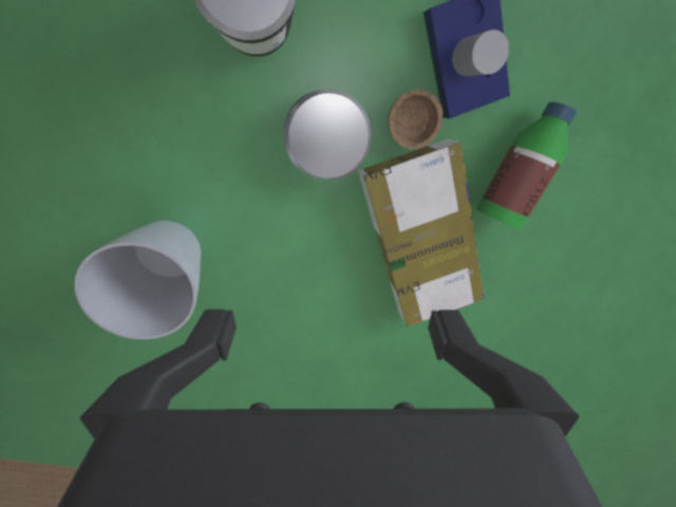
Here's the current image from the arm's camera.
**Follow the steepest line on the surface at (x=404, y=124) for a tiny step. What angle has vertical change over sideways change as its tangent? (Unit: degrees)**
0

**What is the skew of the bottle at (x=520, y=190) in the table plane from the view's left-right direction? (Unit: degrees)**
68

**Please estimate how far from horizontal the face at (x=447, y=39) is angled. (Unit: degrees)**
0

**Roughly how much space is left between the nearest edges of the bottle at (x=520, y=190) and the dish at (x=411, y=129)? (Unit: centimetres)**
8.6

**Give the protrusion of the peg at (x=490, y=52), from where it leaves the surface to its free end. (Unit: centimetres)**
4.0

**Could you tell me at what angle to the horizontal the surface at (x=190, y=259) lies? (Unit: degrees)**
82

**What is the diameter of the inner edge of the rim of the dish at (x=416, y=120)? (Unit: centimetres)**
4.7

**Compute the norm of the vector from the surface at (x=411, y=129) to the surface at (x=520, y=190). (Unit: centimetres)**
13.3

